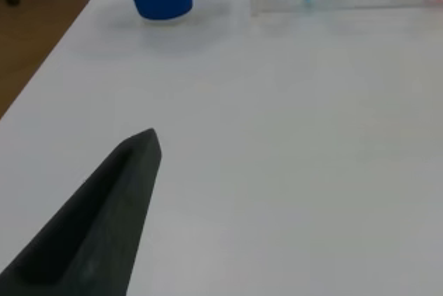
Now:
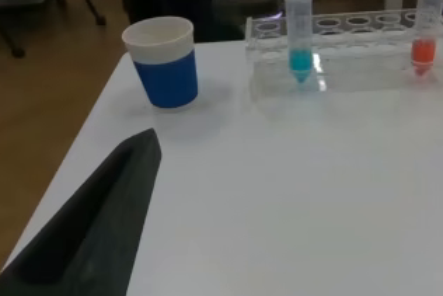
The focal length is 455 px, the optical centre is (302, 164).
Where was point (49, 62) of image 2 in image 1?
[45, 11]
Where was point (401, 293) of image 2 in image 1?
[415, 210]
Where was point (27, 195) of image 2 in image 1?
hidden
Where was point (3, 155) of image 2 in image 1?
out of view
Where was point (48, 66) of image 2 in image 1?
[44, 15]
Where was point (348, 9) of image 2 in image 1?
out of view
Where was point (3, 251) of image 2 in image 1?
out of view
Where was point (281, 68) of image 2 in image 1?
out of view
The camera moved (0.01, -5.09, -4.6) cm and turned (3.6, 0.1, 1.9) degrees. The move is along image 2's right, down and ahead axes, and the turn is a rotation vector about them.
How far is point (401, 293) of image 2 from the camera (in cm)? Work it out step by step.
In image 1: (415, 210)
Lens distortion: small
With the camera's turn undone = (415, 210) rotated by (-3.6, -0.1, -1.9) degrees = (417, 235)
Shift in y = 235 - 293 = -58 px
Pixels from centre = 235 - 164 = 71 px
Depth = (focal length * move down - pixels from centre * move ahead) / shift = (455 * (-5.09) - 71 * (-4.6)) / (-58) = (-2315.95 - (-326.6)) / (-58) = -1989.35 / (-58) = 34.3 cm
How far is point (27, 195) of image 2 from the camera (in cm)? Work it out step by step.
In image 1: hidden, so can't triangulate
Estimated depth ~ 151.1 cm
